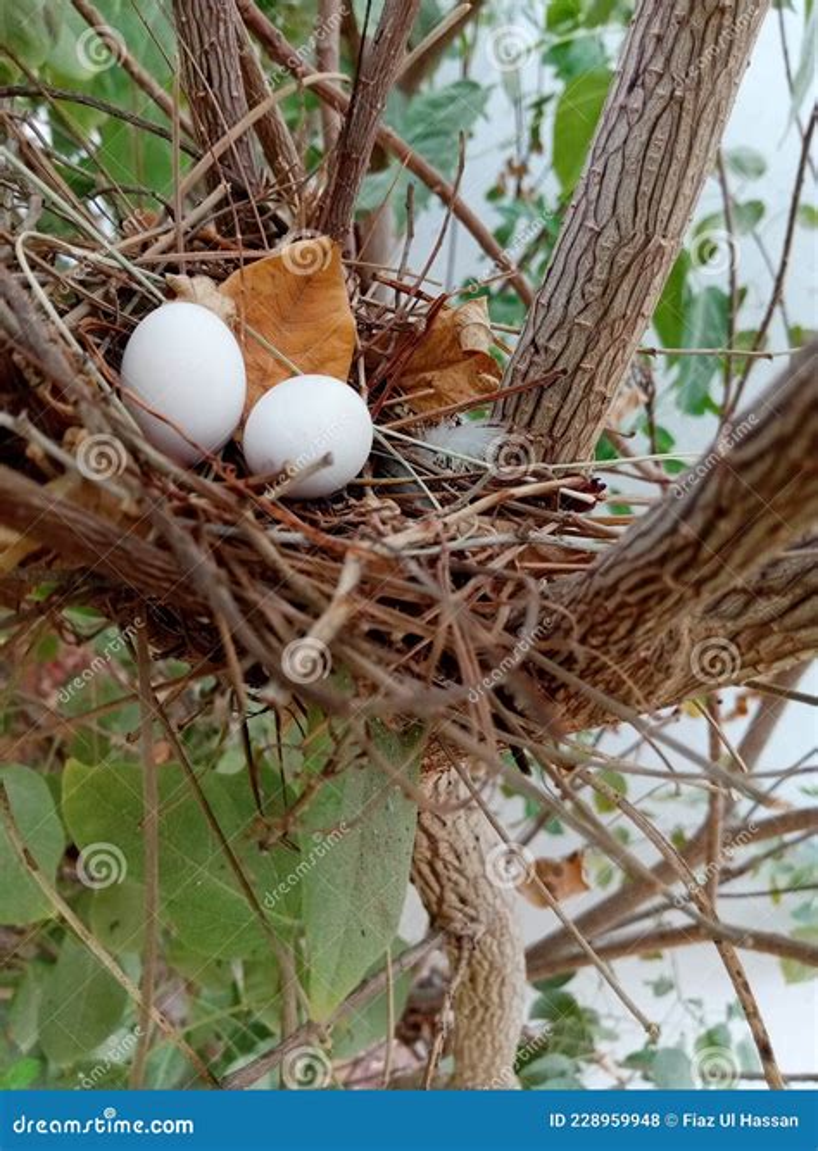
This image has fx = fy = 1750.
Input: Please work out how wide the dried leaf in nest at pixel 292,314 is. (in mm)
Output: About 28 mm across.
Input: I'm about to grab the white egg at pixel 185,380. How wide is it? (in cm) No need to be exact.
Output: Around 2 cm, I'd say.
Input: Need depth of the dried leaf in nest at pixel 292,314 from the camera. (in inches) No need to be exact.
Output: Looks like 14 in.
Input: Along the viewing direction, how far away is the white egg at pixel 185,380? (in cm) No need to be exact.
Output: Somewhere near 33 cm.
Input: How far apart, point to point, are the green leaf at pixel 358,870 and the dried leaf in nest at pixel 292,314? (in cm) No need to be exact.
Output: ~11 cm
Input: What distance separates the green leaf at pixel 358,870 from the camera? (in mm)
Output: 326 mm from the camera.
